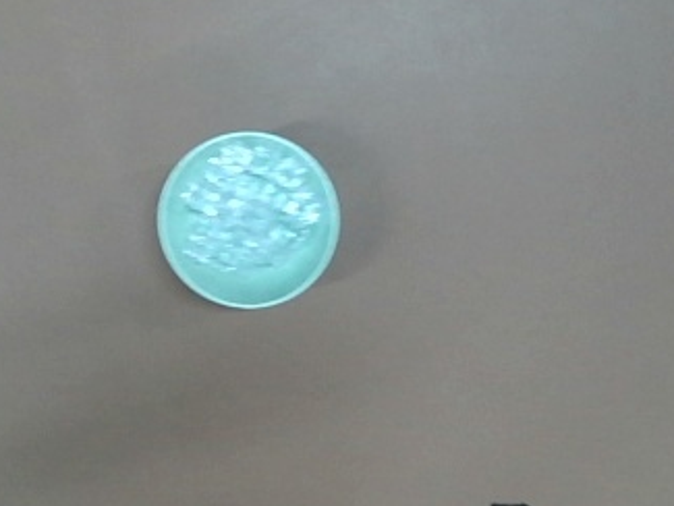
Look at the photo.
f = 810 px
Planning a pinch grasp on the green bowl: how wide is it? Reply in plain English.
Answer:
The width of the green bowl is 13.8 centimetres.
Depth reading at the green bowl? Reply in plain English.
Answer:
The estimated depth of the green bowl from the camera is 63.7 centimetres.
